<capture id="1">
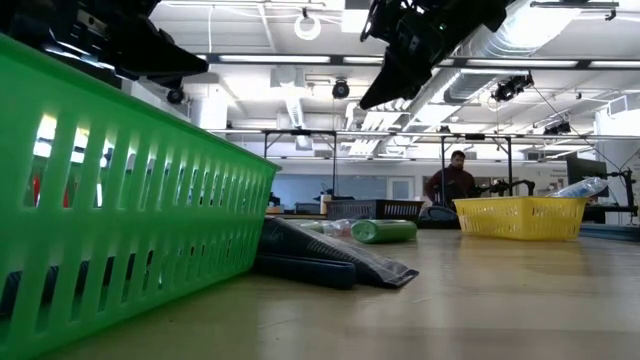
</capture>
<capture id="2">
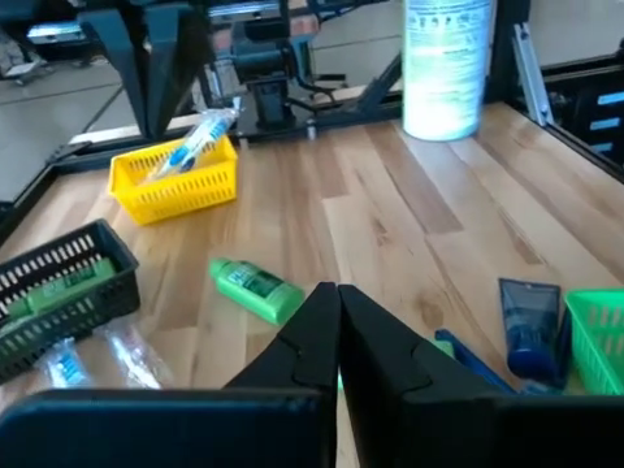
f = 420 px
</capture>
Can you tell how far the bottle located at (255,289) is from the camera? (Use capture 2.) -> 36.2 centimetres
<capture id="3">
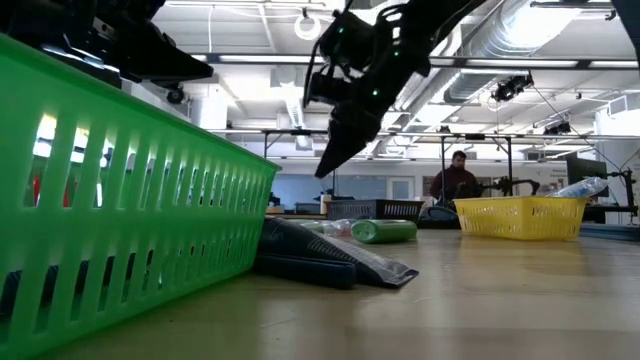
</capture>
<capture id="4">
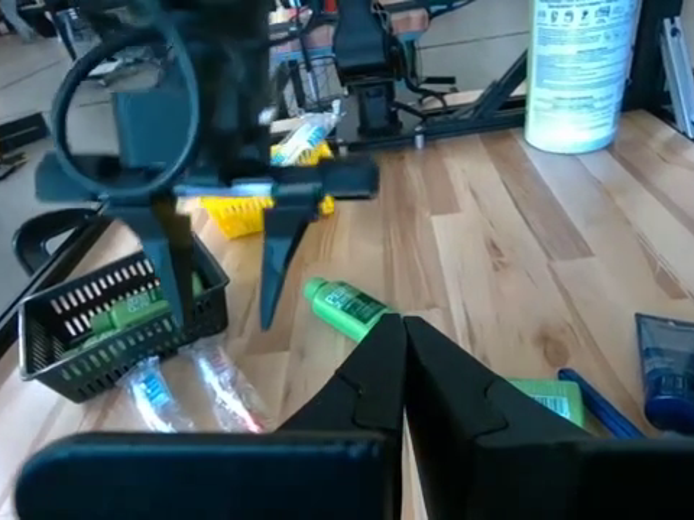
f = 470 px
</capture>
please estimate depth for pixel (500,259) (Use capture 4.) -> 42.3 centimetres
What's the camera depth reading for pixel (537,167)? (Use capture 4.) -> 55.1 centimetres
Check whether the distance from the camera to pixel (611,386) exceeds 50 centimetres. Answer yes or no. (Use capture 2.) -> No
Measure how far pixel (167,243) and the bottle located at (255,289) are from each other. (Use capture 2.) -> 16.9 centimetres
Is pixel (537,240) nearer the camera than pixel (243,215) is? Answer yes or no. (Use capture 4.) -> Yes
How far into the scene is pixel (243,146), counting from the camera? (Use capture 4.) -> 24.8 centimetres
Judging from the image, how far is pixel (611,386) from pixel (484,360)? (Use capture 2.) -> 8.7 centimetres
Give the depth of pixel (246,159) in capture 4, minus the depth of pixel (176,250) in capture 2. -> -20.7 centimetres
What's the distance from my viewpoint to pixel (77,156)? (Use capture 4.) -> 25.2 centimetres
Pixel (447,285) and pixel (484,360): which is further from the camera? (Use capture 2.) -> Pixel (447,285)
